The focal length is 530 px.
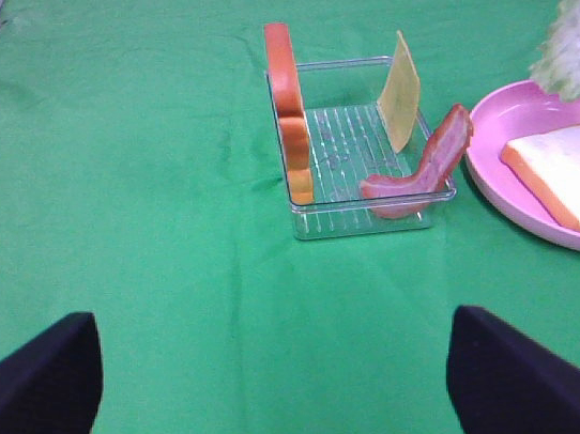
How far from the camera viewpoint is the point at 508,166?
492mm

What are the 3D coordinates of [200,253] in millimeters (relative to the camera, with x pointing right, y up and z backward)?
(-74, -31, -435)

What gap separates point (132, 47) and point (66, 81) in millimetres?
90

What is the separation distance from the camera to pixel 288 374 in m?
0.371

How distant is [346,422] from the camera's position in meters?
0.351

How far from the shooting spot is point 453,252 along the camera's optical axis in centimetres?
44.0

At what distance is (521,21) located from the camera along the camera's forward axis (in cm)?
66.6

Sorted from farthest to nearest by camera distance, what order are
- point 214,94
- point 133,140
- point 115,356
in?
point 214,94 → point 133,140 → point 115,356

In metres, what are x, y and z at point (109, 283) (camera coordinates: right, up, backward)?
(-0.143, -0.053, -0.416)

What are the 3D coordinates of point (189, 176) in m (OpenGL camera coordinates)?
(-0.094, 0.038, -0.492)

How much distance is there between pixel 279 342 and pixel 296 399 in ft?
0.139

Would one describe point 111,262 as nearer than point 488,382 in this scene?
No

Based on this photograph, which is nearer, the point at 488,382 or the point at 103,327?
the point at 488,382

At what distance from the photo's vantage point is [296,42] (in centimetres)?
63.5

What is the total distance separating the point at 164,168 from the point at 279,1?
32.7cm

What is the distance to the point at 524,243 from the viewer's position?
17.59 inches

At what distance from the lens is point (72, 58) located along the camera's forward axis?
1.998 ft

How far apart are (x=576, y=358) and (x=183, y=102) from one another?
0.425 meters

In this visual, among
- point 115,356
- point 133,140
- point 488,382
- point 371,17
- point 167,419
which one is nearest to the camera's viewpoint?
point 488,382

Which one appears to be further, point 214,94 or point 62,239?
point 214,94

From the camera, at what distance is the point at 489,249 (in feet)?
1.452

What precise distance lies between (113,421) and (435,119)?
405 mm

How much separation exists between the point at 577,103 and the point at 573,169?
0.375ft
